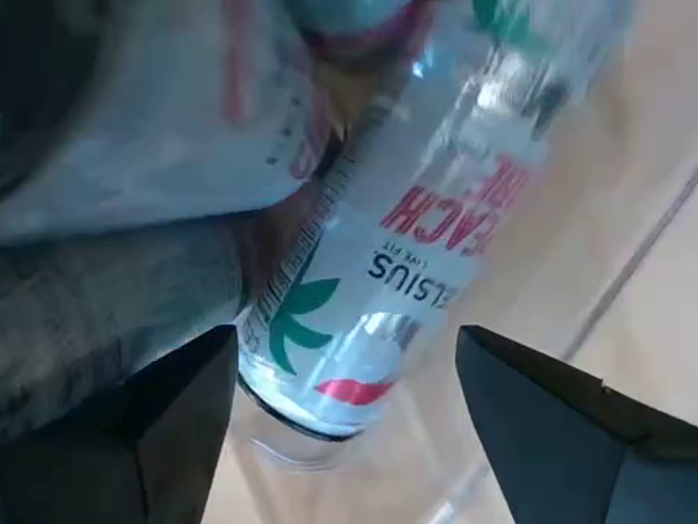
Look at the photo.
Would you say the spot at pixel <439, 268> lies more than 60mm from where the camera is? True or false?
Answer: true
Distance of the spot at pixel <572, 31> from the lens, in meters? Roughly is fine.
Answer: 0.12m
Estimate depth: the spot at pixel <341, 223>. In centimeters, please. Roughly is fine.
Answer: 13cm
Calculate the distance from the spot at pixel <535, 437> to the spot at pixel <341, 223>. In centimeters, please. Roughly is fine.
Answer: 8cm
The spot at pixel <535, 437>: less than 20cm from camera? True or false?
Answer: true
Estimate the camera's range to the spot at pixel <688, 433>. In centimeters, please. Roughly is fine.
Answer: 6cm
